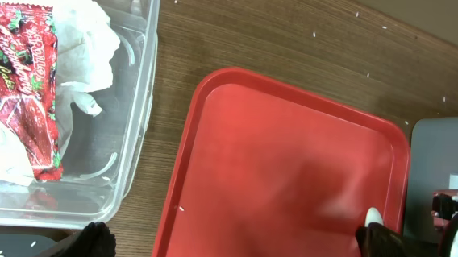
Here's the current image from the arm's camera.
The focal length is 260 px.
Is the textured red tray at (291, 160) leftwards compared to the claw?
no

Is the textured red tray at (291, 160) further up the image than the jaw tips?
yes

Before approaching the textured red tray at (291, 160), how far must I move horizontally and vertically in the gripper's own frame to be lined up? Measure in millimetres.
63 mm right, then 83 mm down

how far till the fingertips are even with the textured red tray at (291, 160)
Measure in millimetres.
202 mm

